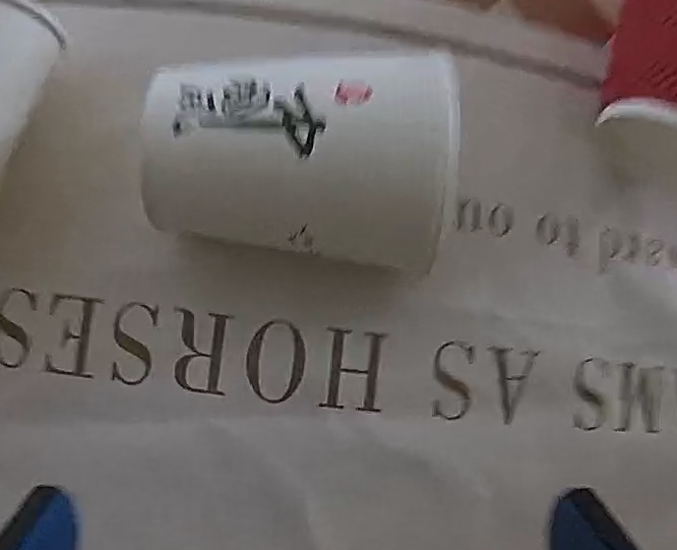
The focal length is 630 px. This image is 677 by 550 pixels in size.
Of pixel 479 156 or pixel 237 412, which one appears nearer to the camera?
pixel 237 412

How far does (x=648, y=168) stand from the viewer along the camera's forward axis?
23.7cm

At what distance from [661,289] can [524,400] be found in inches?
3.35

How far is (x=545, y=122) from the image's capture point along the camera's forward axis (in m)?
0.255

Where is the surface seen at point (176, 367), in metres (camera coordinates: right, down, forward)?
(-0.057, 0.032, 0.213)

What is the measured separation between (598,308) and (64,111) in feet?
0.747

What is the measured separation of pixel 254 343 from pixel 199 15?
136mm

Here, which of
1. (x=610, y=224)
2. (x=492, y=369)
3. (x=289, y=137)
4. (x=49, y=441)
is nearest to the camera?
(x=289, y=137)

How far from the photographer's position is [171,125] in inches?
6.78

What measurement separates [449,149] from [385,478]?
119 mm

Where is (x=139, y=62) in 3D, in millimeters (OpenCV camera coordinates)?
(-78, -86, 232)

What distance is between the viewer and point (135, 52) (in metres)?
0.232

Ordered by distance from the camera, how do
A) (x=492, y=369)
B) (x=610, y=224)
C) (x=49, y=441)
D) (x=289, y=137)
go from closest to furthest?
(x=289, y=137), (x=49, y=441), (x=492, y=369), (x=610, y=224)

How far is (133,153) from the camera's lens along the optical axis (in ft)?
0.736

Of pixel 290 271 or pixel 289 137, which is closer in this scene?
pixel 289 137

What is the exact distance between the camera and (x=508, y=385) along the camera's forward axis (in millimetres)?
231

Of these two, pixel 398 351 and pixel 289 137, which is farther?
pixel 398 351

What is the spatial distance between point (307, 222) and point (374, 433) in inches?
3.33

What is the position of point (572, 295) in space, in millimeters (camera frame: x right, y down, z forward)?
(95, 7, 242)

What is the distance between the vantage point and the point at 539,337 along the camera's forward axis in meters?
0.237

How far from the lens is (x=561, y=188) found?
25.1 centimetres

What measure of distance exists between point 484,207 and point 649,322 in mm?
89

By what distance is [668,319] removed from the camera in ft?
0.816
